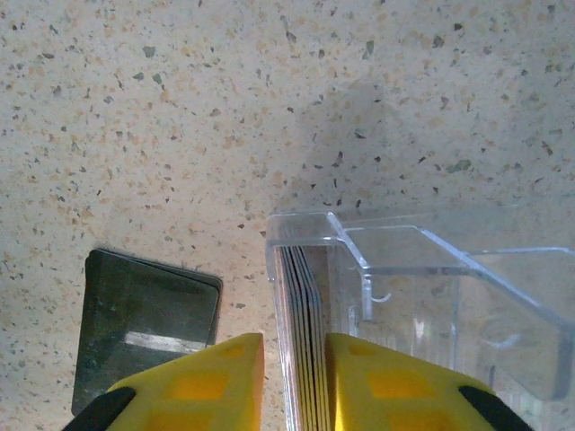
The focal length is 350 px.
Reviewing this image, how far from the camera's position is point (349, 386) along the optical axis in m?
0.064

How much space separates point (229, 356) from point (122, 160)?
0.286 ft

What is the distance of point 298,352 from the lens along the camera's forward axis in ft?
0.299

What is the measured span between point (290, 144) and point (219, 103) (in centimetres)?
2.7

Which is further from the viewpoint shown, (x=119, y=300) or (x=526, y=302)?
(x=119, y=300)

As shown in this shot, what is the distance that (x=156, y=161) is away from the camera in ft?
0.415

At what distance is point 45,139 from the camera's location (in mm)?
130

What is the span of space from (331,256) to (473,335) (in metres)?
0.058

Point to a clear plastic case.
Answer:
(431, 269)

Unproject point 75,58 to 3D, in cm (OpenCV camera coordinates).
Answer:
(-7.4, -5.6, 12.1)

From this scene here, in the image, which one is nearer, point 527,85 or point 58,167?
point 527,85

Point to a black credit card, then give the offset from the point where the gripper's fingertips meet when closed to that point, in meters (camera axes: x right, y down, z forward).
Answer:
(144,328), offset (-0.061, 0.011, 0.052)

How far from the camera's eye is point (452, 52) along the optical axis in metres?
0.105

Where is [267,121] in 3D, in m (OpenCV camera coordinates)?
(-0.007, -0.033, 0.117)

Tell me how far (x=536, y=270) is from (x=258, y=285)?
97 millimetres

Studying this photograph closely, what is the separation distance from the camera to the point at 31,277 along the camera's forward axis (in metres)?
0.147

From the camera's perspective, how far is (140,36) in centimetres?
11.6

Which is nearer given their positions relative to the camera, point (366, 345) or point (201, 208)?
point (366, 345)

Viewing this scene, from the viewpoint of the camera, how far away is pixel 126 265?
13.7cm
